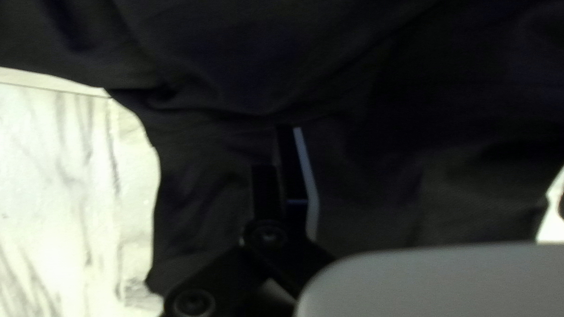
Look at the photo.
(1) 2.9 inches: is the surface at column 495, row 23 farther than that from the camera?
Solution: yep
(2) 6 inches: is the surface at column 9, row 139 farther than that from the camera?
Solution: yep
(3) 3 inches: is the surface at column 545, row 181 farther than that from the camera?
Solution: yep
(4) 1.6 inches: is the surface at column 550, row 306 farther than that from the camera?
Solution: yep
